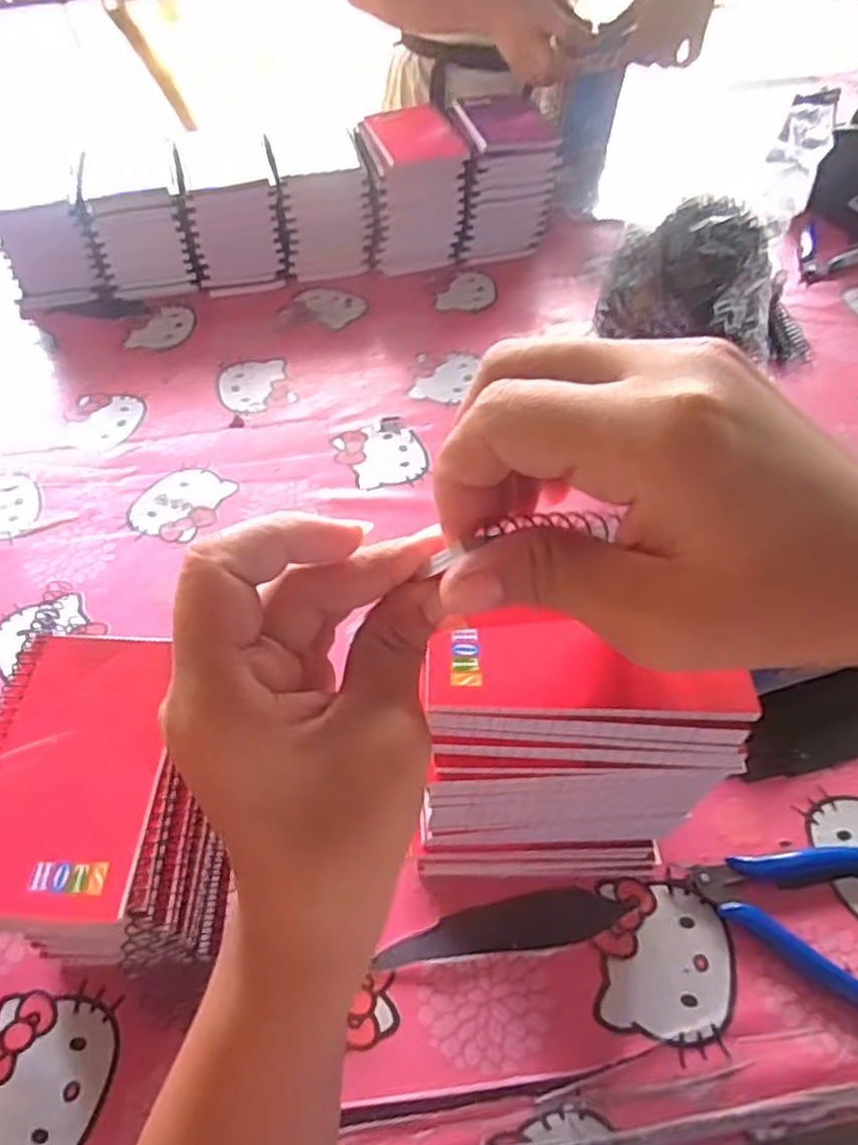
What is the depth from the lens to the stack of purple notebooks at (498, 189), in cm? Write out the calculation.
Edge pixels: (501, 96), (510, 259)
True size parallel to the image plane ≈ 18.1 cm
Apparent size = √((510 − 501)² + (259 − 96)²) = 163 px
Focal length ≈ 720 px
Depth = focal length × true size / apparent size = 720 × 18.1 / 163 = 80.0 cm
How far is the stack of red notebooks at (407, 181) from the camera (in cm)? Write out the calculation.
Edge pixels: (409, 108), (429, 271)
True size parallel to the image plane ≈ 17.9 cm
Apparent size = √((429 − 409)² + (271 − 108)²) = 164 px
Depth = focal length × true size / apparent size = 720 × 17.9 / 164 = 78.6 cm
